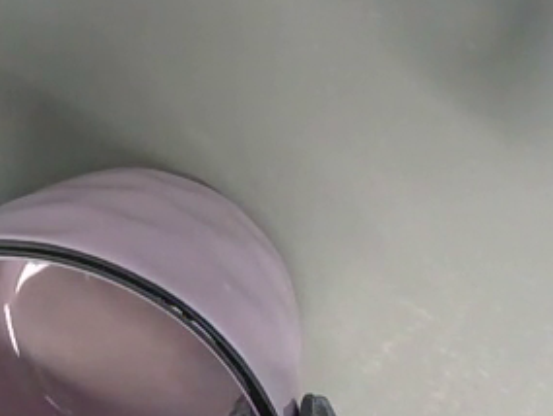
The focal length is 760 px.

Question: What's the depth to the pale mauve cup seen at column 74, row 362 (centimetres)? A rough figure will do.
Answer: 20cm.

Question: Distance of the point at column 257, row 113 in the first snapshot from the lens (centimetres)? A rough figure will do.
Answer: I'd say 19cm.

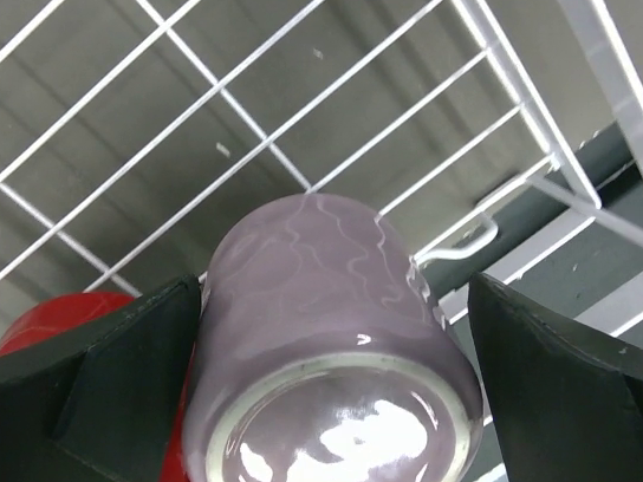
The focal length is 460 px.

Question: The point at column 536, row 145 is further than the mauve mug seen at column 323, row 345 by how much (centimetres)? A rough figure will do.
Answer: 12cm behind.

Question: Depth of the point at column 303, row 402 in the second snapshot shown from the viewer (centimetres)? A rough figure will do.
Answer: It's roughly 11cm from the lens.

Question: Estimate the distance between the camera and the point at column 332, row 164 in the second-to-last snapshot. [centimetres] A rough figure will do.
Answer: The camera is 19cm from the point at column 332, row 164 in the second-to-last snapshot.

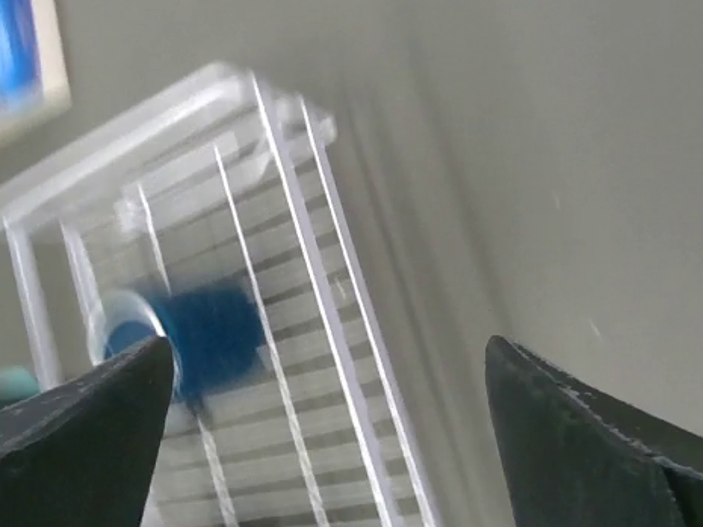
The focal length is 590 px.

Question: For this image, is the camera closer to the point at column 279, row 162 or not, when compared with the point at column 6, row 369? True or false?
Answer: True

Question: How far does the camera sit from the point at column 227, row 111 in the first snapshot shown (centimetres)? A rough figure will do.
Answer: Approximately 19cm.

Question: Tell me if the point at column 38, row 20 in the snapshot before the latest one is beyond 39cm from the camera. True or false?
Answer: False

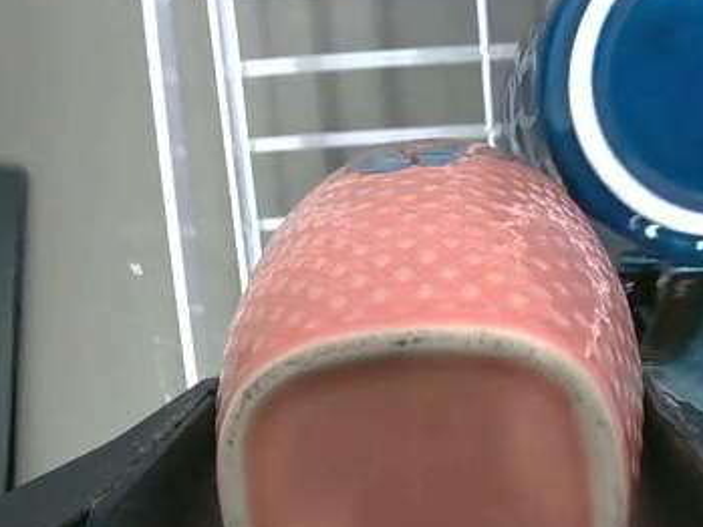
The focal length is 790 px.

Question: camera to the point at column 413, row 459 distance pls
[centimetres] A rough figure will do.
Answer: Somewhere near 10cm.

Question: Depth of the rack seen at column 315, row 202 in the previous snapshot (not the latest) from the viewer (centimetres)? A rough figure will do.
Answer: Close to 46cm.

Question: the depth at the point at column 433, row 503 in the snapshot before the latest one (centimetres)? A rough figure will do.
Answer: It's about 42cm away.

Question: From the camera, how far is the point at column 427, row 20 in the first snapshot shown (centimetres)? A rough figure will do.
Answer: The camera is 19cm from the point at column 427, row 20 in the first snapshot shown.

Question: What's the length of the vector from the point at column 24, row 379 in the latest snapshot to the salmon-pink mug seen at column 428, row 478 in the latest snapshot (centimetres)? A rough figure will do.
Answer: Just about 28cm.

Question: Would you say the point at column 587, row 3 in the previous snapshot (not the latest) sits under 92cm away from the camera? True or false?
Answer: True

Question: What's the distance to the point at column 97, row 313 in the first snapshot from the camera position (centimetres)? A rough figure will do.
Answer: The point at column 97, row 313 in the first snapshot sits about 19cm away.

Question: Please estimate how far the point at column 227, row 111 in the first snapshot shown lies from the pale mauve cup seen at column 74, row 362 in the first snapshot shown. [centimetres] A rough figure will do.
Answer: The distance is about 8cm.

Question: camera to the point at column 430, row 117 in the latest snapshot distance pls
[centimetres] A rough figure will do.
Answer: About 31cm from the camera.

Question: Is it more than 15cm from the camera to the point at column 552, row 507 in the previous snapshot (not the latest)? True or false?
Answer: False

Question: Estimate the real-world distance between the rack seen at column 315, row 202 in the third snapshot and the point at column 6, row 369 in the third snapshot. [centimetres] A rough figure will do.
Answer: Close to 45cm.

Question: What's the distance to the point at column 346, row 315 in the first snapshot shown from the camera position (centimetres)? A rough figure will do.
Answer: 20cm, roughly.

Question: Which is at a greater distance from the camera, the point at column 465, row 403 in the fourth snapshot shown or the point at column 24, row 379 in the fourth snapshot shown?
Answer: The point at column 24, row 379 in the fourth snapshot shown, it's more distant.

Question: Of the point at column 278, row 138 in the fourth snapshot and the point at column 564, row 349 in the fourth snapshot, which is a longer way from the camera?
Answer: The point at column 278, row 138 in the fourth snapshot is further.

